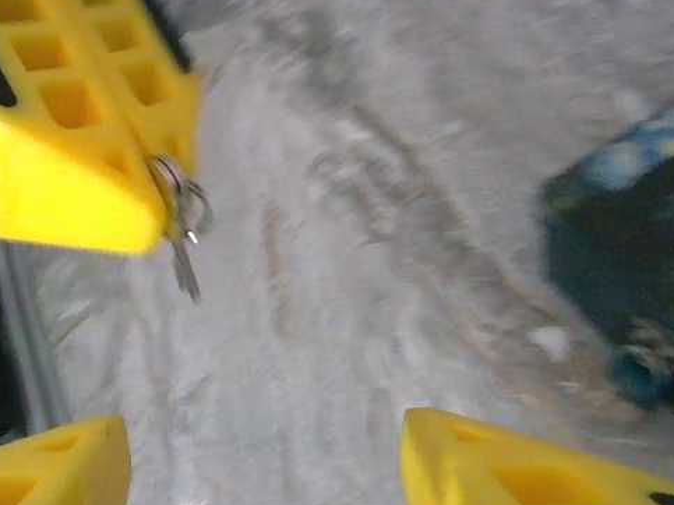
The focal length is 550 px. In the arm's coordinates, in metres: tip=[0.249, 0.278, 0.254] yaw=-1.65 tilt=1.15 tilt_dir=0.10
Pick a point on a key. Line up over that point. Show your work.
Key: at (182, 232)
Going straight down, the gripper lands: below the image
Gap right in the image ~ -0.012 m
Gap up in the image ~ 0.040 m
Image right, in the arm's axes = (cos(yaw), sin(yaw)) = (cos(-1.65), sin(-1.65)) = (-0.079, -0.997)
Image up, in the arm's axes = (-sin(yaw), cos(yaw)) = (0.997, -0.079)
Move = gap right * image right + gap up * image up = -0.012 * (-0.079, -0.997) + 0.040 * (0.997, -0.079) = (0.041, 0.009) m
New position = tip + move = (0.249, 0.278) + (0.041, 0.009) = (0.290, 0.287) m
Distance to move = sqrt(0.041**2 + 0.009**2) = 0.042 m
Lined up before moving (within 0.02 m)? 0.042 >= 0.02, so no
